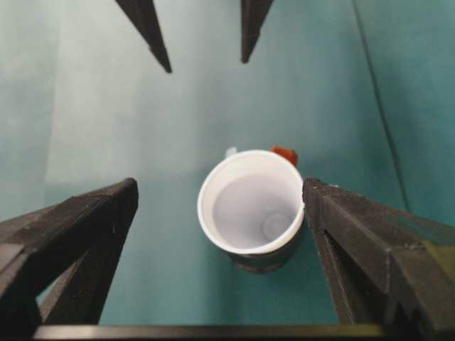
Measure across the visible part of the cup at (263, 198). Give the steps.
True size ≈ 7.9 cm
Opposite edges: (220, 248), (293, 164)
Size in pixels = √((293 − 220)² + (248 − 164)²) = 111 px
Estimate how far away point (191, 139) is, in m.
0.447
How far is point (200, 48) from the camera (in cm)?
49.2
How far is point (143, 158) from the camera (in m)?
0.443
